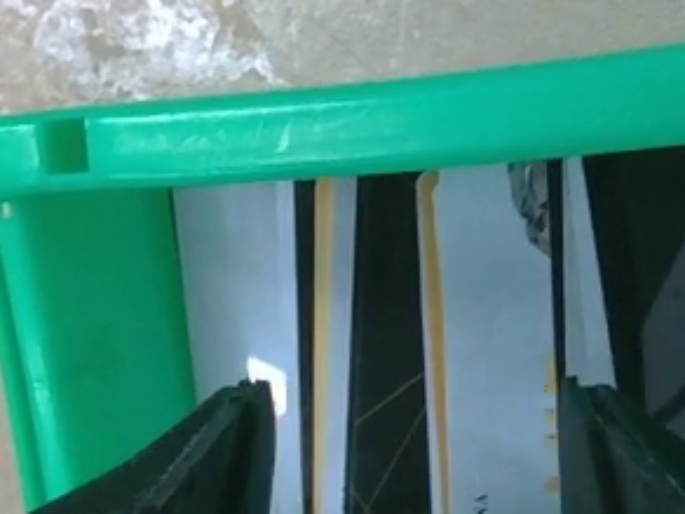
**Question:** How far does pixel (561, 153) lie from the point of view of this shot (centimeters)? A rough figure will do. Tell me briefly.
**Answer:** Measured from the camera, pixel (561, 153) is 11 cm away.

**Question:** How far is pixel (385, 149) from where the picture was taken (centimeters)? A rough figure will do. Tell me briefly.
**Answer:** Measured from the camera, pixel (385, 149) is 11 cm away.

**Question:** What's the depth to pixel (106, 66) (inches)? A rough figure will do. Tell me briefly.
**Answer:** Relative to the camera, pixel (106, 66) sits at a depth of 8 in.

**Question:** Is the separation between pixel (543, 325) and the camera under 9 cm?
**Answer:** No

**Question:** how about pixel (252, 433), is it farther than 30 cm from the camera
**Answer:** No

